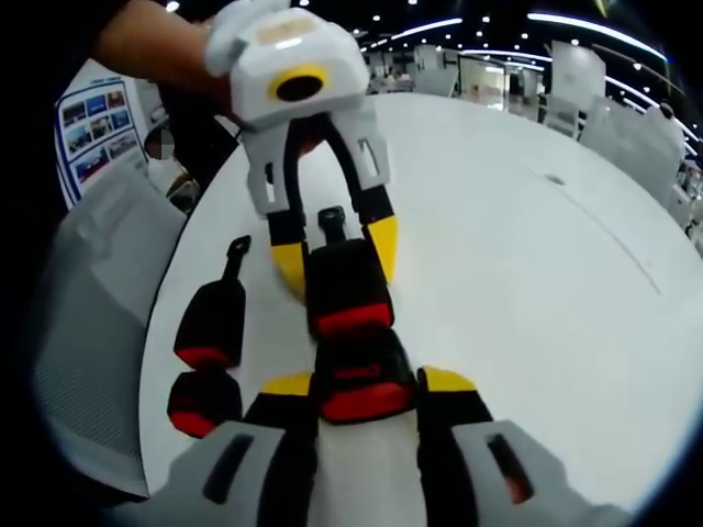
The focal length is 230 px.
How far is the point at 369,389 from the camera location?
0.10m

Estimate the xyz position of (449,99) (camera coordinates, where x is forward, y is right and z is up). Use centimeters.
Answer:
(91.4, 47.2, 89.9)

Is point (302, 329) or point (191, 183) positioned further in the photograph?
point (191, 183)

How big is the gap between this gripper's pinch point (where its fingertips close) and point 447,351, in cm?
5.2

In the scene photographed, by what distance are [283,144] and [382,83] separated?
5905mm

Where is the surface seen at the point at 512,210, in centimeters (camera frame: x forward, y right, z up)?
(21.9, 17.4, 6.9)

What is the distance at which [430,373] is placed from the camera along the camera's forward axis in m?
0.10

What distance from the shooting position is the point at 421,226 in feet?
0.71

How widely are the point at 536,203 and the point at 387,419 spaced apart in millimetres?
292

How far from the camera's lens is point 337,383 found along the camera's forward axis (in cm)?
10.2

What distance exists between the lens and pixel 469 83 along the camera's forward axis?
12.315 feet

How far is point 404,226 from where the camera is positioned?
21.8 cm

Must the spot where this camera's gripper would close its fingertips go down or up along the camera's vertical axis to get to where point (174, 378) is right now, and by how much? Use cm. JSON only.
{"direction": "down", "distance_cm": 3.1}

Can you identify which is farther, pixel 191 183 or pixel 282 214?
pixel 191 183

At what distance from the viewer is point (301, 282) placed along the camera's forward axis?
15.7cm

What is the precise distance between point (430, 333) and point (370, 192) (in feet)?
0.33

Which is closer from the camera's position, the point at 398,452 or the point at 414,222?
the point at 398,452

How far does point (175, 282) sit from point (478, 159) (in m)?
0.47

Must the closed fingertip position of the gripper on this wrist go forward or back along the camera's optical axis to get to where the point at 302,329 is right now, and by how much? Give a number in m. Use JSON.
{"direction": "forward", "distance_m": 0.032}

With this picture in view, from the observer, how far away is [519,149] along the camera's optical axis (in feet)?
1.17

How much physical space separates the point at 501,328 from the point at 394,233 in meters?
0.10

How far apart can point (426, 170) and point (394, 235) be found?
0.643ft

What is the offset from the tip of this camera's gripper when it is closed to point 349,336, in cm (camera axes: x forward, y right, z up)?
(0.4, -1.0, 2.4)

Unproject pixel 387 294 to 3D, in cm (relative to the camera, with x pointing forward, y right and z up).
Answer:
(13.4, 1.6, -1.4)

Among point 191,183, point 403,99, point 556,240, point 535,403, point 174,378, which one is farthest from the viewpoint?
point 191,183

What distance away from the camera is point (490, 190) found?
251 millimetres

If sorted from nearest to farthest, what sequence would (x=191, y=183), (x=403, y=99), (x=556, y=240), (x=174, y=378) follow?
1. (x=174, y=378)
2. (x=556, y=240)
3. (x=403, y=99)
4. (x=191, y=183)
